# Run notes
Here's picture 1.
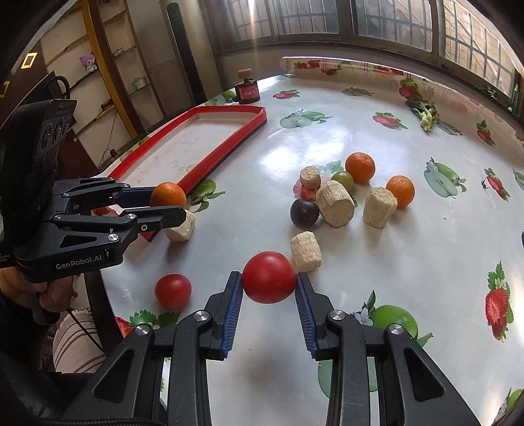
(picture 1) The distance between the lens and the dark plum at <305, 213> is 0.179 metres.
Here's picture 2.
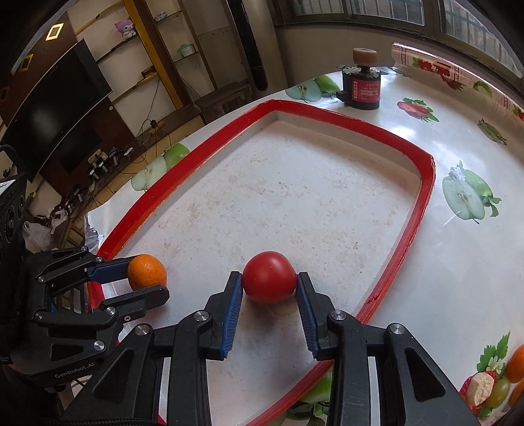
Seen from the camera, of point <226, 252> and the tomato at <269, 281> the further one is point <226, 252>.
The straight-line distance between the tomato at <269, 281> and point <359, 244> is 0.073 metres.
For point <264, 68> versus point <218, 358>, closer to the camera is point <218, 358>.
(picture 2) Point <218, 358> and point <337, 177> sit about 0.162 metres from each other.
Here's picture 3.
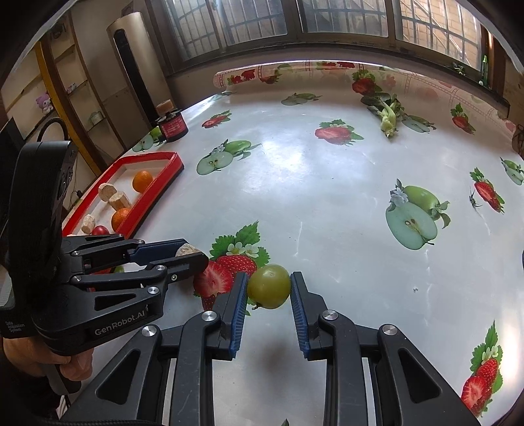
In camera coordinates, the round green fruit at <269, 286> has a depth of 0.107 metres.
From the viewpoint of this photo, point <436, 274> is 0.119 metres away.
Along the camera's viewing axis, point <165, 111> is 0.350 metres out.
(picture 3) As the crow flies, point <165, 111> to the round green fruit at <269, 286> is 0.410 metres.
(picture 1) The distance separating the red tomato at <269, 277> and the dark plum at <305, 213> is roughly 0.089 metres.
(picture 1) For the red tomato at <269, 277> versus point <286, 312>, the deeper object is point <286, 312>.
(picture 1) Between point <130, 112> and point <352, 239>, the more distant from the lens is point <130, 112>.
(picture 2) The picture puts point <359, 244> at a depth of 0.131 metres.
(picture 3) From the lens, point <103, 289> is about 0.085 metres away.
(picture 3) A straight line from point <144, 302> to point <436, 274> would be 0.217 metres long.
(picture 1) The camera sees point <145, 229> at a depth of 0.133 metres.
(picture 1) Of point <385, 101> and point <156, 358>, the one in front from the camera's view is point <156, 358>.
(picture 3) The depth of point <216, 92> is 1.532 metres.
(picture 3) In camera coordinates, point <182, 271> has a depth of 0.138 metres.
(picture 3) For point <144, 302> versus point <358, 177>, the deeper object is point <358, 177>.
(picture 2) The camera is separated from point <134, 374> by 0.039 metres.
